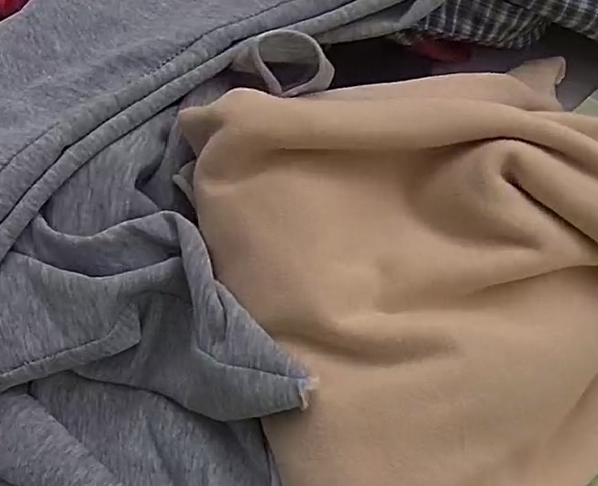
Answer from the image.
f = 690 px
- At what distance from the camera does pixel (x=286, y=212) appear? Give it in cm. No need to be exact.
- ~21 cm
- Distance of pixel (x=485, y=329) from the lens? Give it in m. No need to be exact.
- ~0.20 m
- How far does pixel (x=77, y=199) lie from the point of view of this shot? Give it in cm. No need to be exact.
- ~23 cm
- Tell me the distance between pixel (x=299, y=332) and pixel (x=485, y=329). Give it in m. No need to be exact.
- ~0.06 m
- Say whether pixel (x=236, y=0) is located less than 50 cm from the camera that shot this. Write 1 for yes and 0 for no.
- 1
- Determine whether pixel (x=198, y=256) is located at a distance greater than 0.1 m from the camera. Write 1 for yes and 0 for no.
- 1
